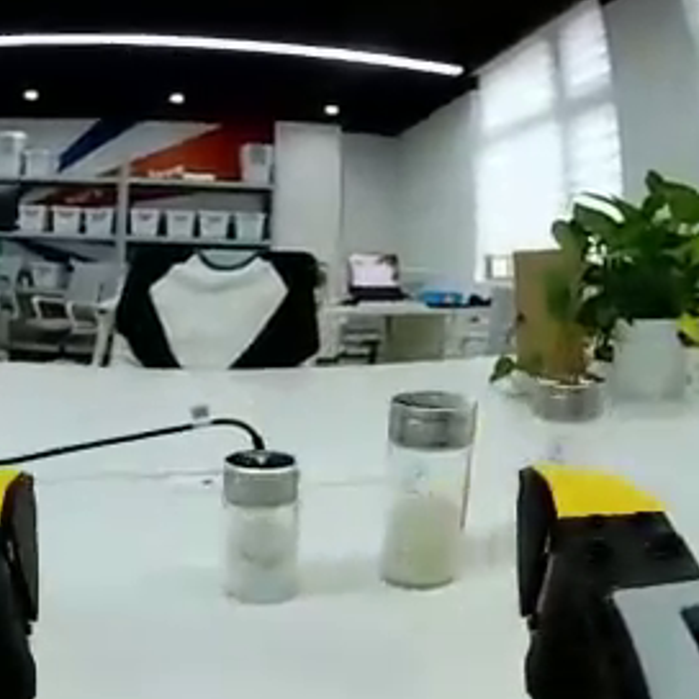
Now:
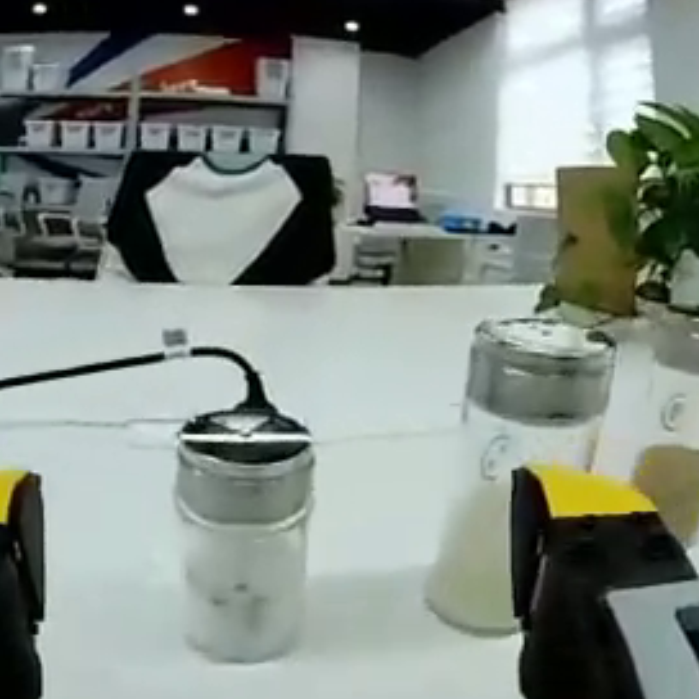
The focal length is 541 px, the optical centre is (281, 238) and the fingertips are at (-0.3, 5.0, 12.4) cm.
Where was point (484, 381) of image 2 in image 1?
[402, 430]
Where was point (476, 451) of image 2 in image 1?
[401, 473]
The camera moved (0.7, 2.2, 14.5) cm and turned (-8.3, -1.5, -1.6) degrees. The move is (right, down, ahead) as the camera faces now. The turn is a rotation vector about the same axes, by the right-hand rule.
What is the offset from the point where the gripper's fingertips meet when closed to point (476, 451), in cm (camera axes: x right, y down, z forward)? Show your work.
In image 1: (401, 473)
Lens distortion: too large to triangulate
Depth by eye ≈ 16.7 cm
Right of the camera ≈ 6.7 cm
Down from the camera ≈ 7.3 cm
From the fingertips = (right, down, depth) - fingertips = (6.7, 7.3, 16.7) - (-0.3, 5.0, 12.4) = (7.0, 2.3, 4.3) cm
If I closed now, would that point be between the fingertips? no
